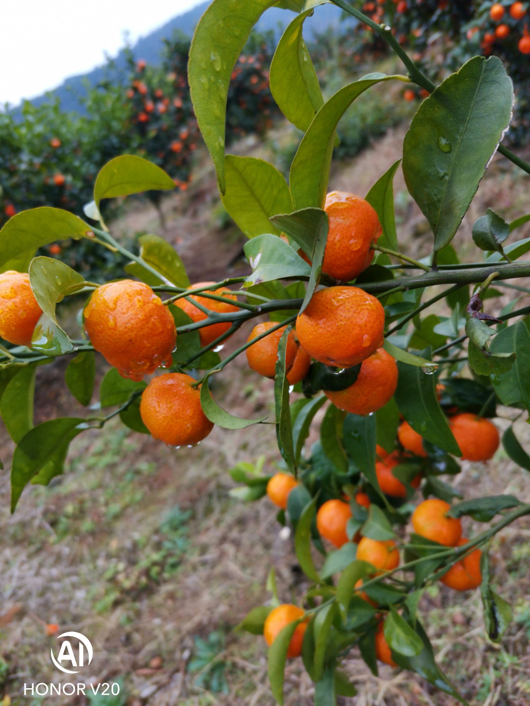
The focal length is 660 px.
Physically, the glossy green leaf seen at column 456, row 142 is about 77 millimeters in length.
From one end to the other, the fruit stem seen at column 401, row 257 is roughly 25 millimeters.
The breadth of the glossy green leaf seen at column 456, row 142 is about 33 millimeters.
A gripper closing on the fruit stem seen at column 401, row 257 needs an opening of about 2 millimeters.
